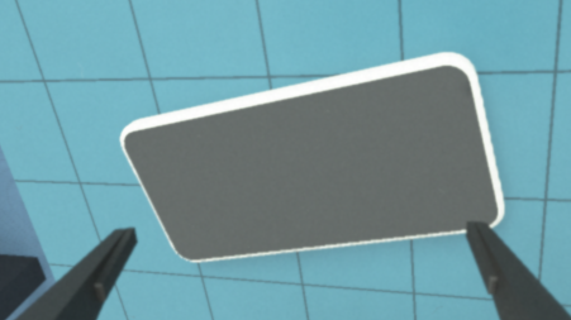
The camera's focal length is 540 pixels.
<question>The distance from the gripper fingertips to the phone near column 323, row 163 is what? Tell me briefly.</question>
<answer>It measures 0.07 m.</answer>
